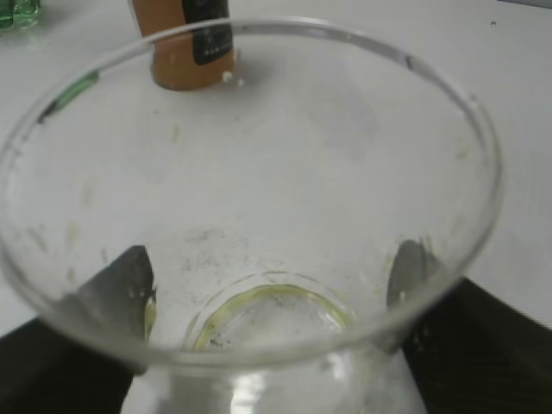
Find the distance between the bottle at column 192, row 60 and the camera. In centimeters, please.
~22.1 centimetres
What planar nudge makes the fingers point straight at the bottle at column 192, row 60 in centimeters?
left: 4.0 centimetres, then up: 4.4 centimetres
